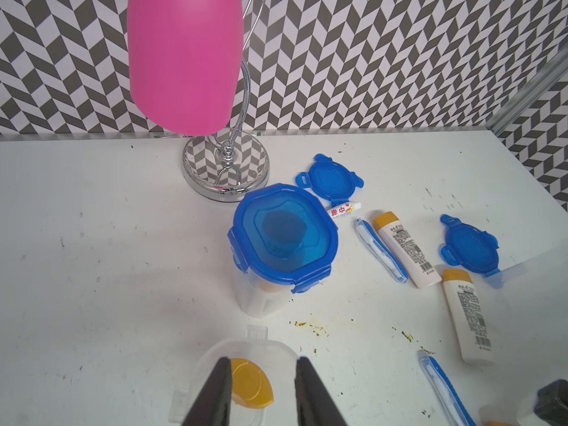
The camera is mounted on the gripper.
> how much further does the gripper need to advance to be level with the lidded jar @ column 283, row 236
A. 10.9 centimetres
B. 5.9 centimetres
A. 10.9 centimetres
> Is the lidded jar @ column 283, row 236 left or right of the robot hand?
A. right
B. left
A. right
